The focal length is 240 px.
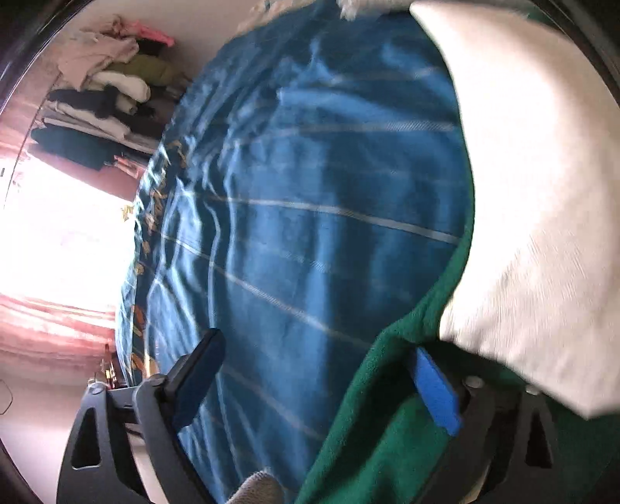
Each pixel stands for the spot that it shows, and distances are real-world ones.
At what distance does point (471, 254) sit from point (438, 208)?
0.030m

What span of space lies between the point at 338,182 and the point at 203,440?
277 millimetres

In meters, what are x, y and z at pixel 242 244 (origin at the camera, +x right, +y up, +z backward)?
(-0.056, 0.015, -0.191)

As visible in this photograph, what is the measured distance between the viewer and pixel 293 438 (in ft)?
0.422

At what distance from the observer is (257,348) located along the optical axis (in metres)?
0.161

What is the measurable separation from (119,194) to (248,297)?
1324 millimetres

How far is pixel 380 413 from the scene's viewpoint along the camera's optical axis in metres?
0.098

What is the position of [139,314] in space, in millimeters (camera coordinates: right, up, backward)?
(-287, -86, -316)

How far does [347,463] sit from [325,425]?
29mm

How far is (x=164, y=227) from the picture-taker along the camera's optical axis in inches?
12.34

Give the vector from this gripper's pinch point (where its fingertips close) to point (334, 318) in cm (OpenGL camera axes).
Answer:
(1.4, 0.3, 0.0)

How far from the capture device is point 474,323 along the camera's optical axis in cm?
8.1

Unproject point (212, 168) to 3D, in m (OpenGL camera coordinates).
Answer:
(-0.118, 0.114, -0.252)

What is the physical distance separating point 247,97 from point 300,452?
0.365m

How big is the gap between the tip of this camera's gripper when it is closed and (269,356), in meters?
0.047

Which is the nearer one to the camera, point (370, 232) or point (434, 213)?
point (434, 213)

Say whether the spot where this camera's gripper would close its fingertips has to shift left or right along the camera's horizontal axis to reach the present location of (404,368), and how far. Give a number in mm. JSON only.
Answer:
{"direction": "right", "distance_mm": 45}

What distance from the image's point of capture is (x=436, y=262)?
10.4 cm

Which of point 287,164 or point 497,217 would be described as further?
point 287,164

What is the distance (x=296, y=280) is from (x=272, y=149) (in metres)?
0.120

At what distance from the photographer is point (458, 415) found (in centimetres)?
5.1

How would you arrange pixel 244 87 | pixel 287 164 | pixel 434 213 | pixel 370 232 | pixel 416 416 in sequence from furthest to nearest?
pixel 244 87
pixel 287 164
pixel 370 232
pixel 434 213
pixel 416 416

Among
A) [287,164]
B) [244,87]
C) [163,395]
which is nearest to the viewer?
[163,395]

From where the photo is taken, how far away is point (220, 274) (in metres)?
0.202

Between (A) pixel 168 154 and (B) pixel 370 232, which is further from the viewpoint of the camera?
(A) pixel 168 154

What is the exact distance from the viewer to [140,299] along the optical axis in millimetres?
322

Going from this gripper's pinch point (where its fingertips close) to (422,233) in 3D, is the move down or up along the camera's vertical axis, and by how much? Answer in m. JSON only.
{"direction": "up", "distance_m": 0.050}
